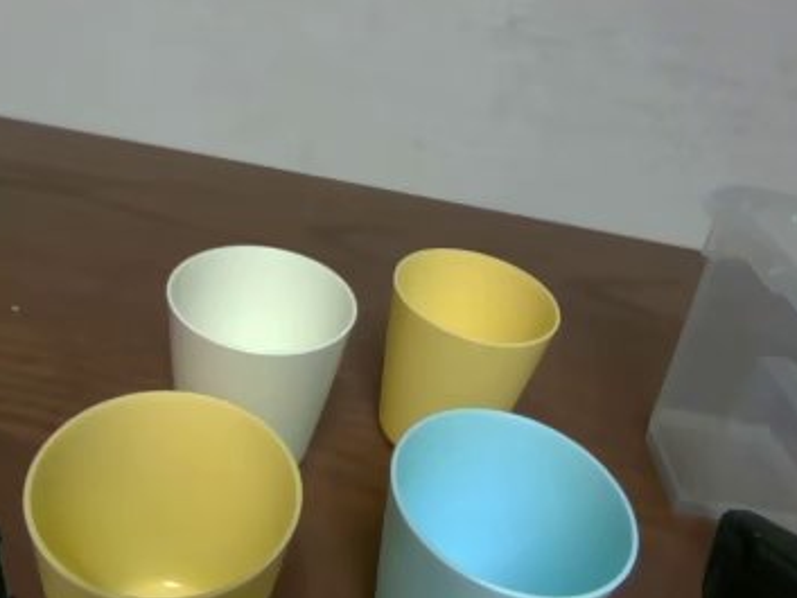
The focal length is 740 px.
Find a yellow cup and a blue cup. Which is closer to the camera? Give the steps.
Yellow cup: pixel (459, 303), depth ≈ 35.9 cm
Blue cup: pixel (509, 531), depth ≈ 27.2 cm
Compare the depths: 27.2 < 35.9
Closer to the camera: blue cup
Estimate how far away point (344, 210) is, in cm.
56.6
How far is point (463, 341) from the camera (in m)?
0.296
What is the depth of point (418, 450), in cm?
25.0
